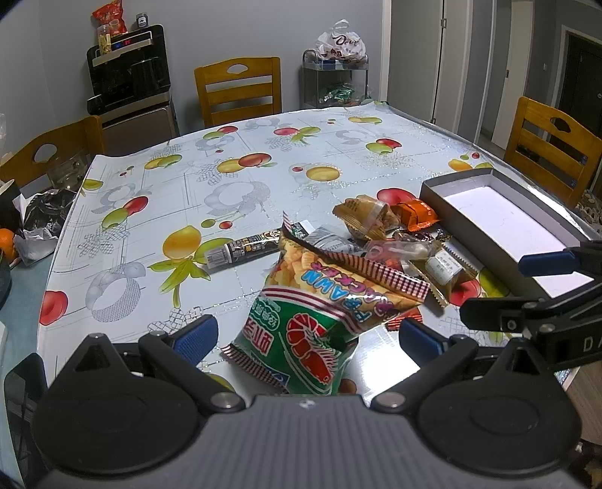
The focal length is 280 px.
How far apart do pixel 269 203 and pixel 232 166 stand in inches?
6.01

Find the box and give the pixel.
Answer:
(451, 199)

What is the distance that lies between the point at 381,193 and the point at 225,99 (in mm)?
1146

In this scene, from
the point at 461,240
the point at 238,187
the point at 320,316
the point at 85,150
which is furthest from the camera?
the point at 85,150

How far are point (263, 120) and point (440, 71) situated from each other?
2206 mm

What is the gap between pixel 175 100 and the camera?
47.47 inches

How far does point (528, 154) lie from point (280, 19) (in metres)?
1.399

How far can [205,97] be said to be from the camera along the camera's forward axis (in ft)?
3.724

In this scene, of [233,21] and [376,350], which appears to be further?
[233,21]

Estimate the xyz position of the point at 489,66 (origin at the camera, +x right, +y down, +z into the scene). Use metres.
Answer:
(1.696, -1.710, 1.722)

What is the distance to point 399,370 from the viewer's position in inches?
8.10

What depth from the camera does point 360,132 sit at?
1.943ft

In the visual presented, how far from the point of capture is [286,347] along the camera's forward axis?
0.510 feet

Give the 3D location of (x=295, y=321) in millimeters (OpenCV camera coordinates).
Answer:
(-5, 39, 154)

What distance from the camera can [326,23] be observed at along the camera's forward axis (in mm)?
1202

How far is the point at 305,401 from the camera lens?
61 millimetres

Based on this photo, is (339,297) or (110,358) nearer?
(110,358)

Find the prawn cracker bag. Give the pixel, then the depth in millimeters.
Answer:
(320,312), 150 millimeters

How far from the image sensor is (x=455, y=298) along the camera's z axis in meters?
0.255
